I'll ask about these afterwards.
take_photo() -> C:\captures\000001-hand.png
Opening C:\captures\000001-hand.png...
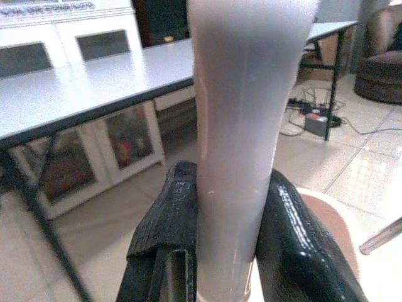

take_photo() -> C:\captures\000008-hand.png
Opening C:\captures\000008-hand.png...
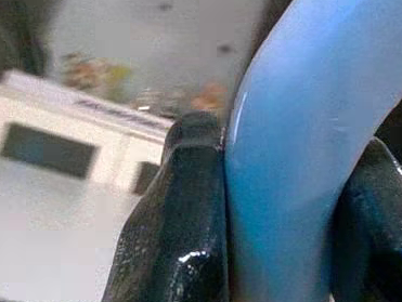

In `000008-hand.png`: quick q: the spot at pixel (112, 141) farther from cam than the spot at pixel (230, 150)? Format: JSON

{"value": true}

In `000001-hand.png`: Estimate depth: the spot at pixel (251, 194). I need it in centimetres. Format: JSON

{"value_cm": 6.7}

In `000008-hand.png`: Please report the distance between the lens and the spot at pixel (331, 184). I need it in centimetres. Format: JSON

{"value_cm": 6.7}

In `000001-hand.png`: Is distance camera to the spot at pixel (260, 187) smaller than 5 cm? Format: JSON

{"value": false}

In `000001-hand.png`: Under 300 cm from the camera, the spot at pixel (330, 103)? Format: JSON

{"value": true}

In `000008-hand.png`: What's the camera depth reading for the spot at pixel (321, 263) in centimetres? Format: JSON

{"value_cm": 7.4}

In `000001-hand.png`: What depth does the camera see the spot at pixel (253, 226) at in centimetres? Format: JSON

{"value_cm": 7.4}

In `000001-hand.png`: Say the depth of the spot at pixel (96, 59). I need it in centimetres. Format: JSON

{"value_cm": 105.3}

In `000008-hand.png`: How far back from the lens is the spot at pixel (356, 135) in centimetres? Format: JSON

{"value_cm": 6.4}

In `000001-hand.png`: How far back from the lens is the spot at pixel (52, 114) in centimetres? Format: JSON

{"value_cm": 46.6}

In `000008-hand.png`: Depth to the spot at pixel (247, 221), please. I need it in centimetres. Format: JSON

{"value_cm": 7.0}

